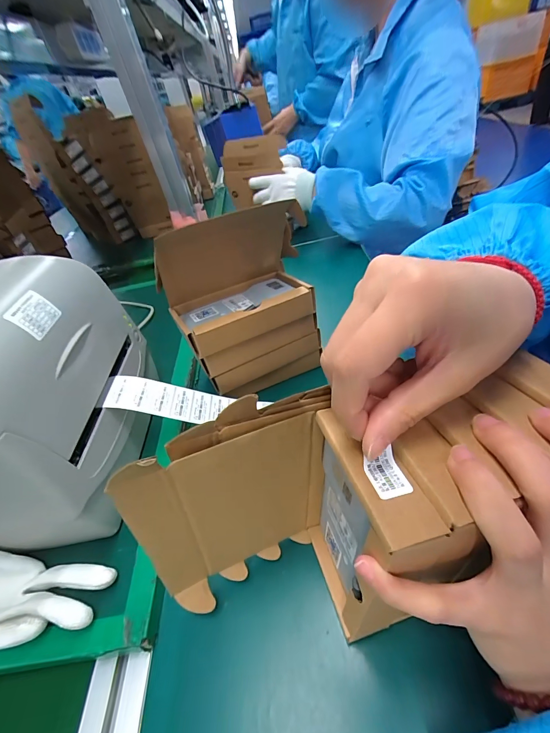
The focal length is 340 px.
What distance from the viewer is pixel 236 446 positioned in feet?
0.548

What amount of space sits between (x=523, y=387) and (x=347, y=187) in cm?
52.4

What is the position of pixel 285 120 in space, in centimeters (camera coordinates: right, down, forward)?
(4.3, -88.2, 129.2)

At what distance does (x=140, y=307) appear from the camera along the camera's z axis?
1.943 ft

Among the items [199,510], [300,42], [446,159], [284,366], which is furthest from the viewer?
[300,42]

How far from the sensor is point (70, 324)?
27.7 centimetres

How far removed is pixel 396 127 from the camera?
1.875ft

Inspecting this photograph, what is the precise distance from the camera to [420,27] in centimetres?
54.5

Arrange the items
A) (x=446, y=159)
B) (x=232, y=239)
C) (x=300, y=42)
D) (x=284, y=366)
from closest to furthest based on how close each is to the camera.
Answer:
(x=232, y=239) → (x=284, y=366) → (x=446, y=159) → (x=300, y=42)

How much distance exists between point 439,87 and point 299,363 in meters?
0.484

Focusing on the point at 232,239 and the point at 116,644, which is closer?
the point at 116,644

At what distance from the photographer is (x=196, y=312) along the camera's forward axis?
1.195 ft

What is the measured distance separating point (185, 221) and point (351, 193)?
0.299 metres

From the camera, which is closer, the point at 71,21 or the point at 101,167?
the point at 71,21

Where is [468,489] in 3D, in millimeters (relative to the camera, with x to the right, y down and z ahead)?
(79, 51, 130)

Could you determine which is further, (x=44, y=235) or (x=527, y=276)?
(x=44, y=235)

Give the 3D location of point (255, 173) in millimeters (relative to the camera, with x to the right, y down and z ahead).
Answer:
(-36, -369, 686)

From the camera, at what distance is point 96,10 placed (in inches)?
18.48

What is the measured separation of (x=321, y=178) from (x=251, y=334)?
403 millimetres

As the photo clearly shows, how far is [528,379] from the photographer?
0.555ft

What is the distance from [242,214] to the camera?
29.7cm

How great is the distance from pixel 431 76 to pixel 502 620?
688 mm

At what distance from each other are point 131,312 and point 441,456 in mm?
566
